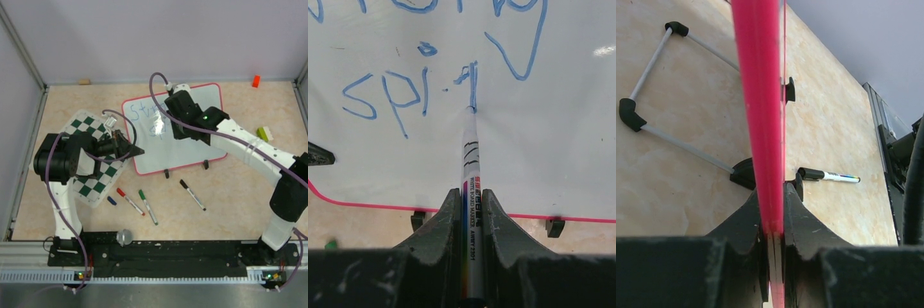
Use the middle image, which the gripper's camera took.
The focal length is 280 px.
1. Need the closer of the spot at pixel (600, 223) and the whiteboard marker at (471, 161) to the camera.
whiteboard marker at (471, 161)
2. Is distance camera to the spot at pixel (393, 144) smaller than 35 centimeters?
Yep
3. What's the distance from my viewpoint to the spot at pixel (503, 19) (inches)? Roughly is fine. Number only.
6
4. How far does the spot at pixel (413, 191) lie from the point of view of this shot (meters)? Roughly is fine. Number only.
0.28
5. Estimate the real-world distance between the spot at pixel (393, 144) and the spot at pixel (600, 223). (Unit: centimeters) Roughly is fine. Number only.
26
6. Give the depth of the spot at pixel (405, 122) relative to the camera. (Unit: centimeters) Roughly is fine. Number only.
21
